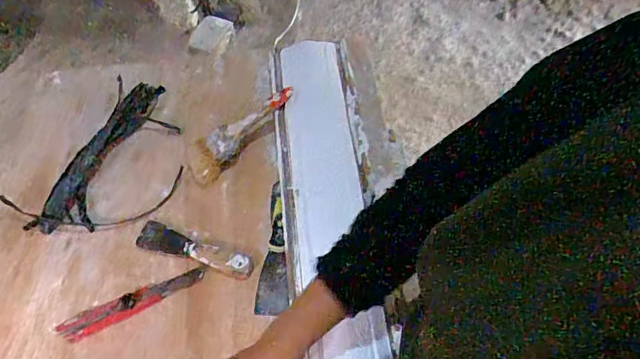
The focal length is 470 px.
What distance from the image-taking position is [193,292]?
619 millimetres

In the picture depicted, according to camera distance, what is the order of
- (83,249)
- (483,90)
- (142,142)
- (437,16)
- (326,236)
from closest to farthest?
(326,236) < (83,249) < (142,142) < (483,90) < (437,16)

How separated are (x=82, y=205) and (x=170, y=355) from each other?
0.27 metres

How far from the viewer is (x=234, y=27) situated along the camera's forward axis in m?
2.01

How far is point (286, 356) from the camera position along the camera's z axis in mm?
458

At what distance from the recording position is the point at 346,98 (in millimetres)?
724

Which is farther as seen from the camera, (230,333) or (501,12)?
(501,12)

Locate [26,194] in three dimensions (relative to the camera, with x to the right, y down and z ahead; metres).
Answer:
(-0.455, 0.023, 0.725)

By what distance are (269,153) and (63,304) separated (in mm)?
353

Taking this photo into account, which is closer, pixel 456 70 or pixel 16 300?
pixel 16 300

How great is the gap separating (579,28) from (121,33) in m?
1.86

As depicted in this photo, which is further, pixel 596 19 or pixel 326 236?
pixel 596 19

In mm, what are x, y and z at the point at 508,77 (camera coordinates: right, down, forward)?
(712, -384, 1764)

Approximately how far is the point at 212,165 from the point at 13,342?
0.35m

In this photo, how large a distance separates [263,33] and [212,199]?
57.88 inches

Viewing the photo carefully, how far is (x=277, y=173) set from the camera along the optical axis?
69.2 centimetres

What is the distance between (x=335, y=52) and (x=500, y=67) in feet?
4.15

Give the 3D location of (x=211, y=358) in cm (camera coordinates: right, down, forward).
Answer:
(-13.4, 22.3, 57.9)

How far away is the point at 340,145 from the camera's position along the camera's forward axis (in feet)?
2.23

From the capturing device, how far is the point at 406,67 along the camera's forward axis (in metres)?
1.81

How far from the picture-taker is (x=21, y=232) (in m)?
0.69

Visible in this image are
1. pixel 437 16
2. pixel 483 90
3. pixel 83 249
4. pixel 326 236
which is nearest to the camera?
pixel 326 236

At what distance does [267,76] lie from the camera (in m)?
0.83
